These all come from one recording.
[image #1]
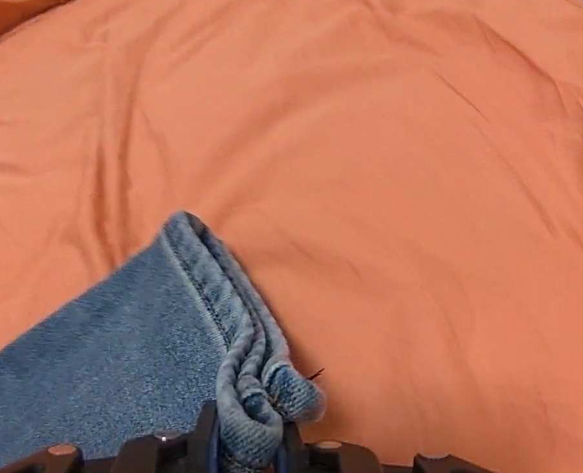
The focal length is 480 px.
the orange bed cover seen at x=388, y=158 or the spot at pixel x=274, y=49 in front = The orange bed cover seen at x=388, y=158.
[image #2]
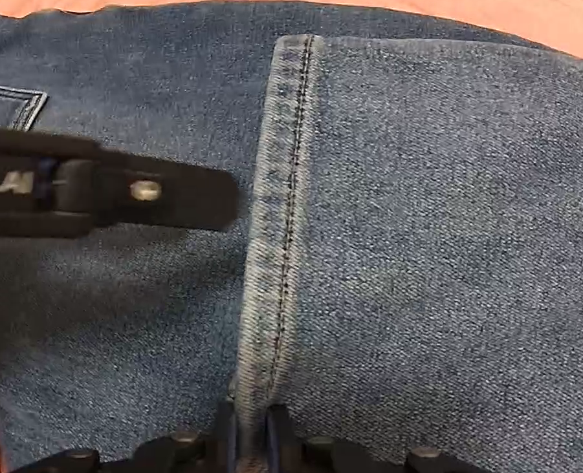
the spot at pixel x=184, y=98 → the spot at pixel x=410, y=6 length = 169 mm.
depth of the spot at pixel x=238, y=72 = 195 mm.
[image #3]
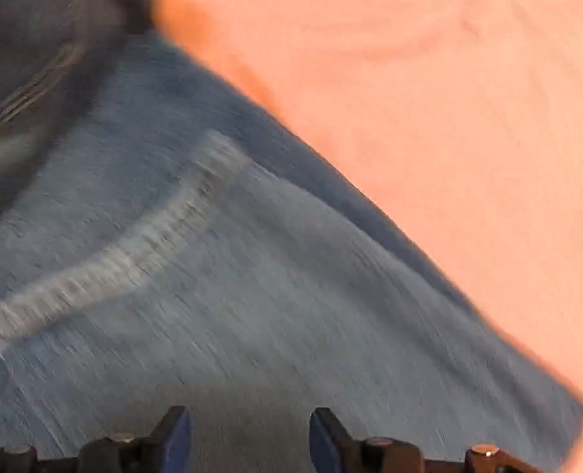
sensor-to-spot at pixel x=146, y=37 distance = 319 mm.
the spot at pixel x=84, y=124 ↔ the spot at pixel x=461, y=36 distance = 353 mm.
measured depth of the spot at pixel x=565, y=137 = 387 mm.
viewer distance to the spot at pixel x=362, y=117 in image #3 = 348 mm.
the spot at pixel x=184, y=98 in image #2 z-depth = 193 mm.
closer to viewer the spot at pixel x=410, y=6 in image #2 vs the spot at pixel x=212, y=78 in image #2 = The spot at pixel x=212, y=78 in image #2.
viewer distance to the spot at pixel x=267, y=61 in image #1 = 396 mm.
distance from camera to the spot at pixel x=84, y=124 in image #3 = 280 mm.
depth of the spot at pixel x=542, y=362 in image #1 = 214 mm.
